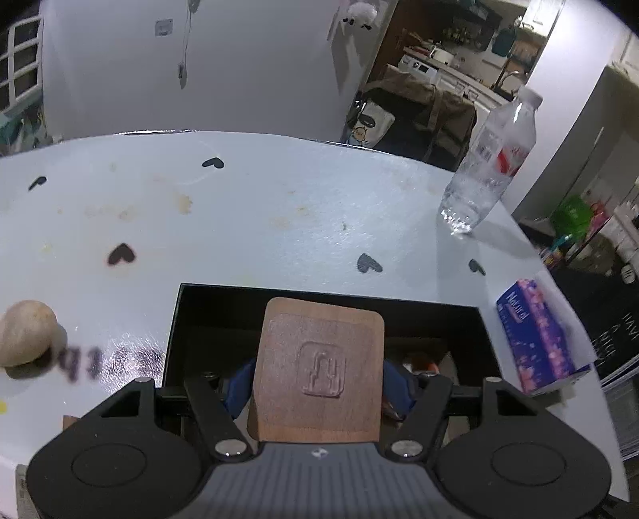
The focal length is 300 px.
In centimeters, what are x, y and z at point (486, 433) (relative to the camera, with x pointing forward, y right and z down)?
(5.9, 4.1, 3.5)

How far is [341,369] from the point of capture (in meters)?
0.12

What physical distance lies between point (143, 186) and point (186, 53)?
0.72 metres

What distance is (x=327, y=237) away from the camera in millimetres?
298

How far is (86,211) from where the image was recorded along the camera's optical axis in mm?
237

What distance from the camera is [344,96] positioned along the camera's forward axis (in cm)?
85.4

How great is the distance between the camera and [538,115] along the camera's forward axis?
106.8 centimetres

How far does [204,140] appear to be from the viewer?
35.8cm

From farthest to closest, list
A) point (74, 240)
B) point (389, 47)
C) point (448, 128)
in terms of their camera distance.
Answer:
point (389, 47) → point (448, 128) → point (74, 240)

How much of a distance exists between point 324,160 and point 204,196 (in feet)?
0.61

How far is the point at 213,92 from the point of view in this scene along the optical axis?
0.75 metres

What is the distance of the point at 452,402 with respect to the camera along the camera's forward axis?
0.09 meters

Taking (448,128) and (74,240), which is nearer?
(74,240)

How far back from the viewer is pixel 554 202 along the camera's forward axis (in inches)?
49.87

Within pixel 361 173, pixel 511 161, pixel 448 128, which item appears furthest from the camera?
pixel 448 128

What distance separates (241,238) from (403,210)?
0.704 ft

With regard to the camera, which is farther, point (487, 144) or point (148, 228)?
point (487, 144)

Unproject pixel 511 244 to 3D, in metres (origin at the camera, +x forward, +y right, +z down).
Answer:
(0.411, 0.315, -0.079)

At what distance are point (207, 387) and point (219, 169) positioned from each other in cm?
30.6

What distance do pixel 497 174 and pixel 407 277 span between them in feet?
0.60

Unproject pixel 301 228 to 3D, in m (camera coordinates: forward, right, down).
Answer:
(0.296, -0.017, -0.064)

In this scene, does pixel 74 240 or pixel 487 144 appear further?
pixel 487 144

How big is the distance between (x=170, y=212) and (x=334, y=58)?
833 mm
